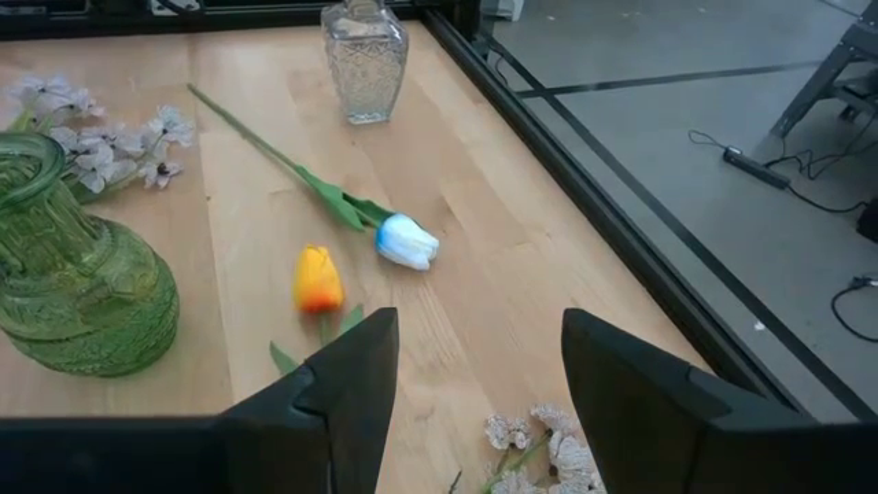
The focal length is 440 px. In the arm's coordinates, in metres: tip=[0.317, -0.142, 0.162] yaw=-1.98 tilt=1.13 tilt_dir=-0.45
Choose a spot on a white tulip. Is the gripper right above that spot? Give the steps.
White tulip: pixel (406, 240)
Where the gripper would land: below the image
Error right in the image: about -0.023 m
Error up in the image: about 0.161 m
Image right, in the arm's axes = (cos(yaw), sin(yaw)) = (cos(-1.98), sin(-1.98)) = (-0.398, -0.917)
Image up, in the arm's axes = (-sin(yaw), cos(yaw)) = (0.917, -0.398)
Move = error right * image right + error up * image up = -0.023 * (-0.398, -0.917) + 0.161 * (0.917, -0.398) = (0.157, -0.043) m
Target = tip + move = (0.317, -0.142) + (0.157, -0.043) = (0.474, -0.185) m
Distance to move = sqrt(0.157^2 + (-0.043)^2) = 0.163 m
Lined up (within 0.02 m)? 0.163 >= 0.02, so no
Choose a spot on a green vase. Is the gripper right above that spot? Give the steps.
Green vase: pixel (69, 275)
Where the gripper would land: below the image
Error right in the image: about -0.172 m
Error up in the image: about 0.066 m
Image right, in the arm's axes = (cos(yaw), sin(yaw)) = (cos(-1.98), sin(-1.98)) = (-0.398, -0.917)
Image up, in the arm's axes = (-sin(yaw), cos(yaw)) = (0.917, -0.398)
Move = error right * image right + error up * image up = -0.172 * (-0.398, -0.917) + 0.066 * (0.917, -0.398) = (0.129, 0.131) m
Target = tip + move = (0.317, -0.142) + (0.129, 0.131) = (0.446, -0.011) m
Distance to move = sqrt(0.129^2 + 0.131^2) = 0.184 m
Lined up (within 0.02 m)? 0.184 >= 0.02, so no
